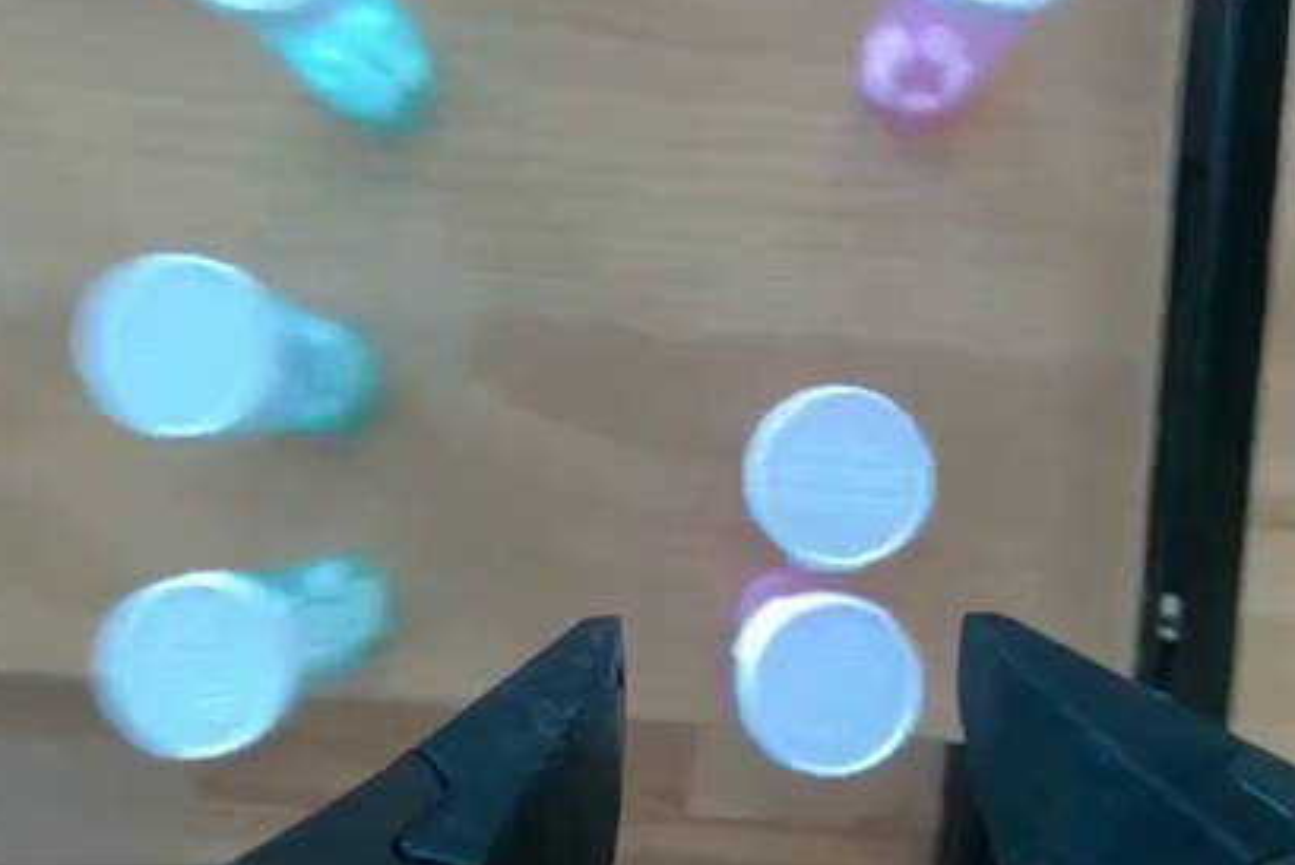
Tell me the width of the white cap at x=827, y=663 in the real world. (Unit: cm) Just the number. -> 2.7
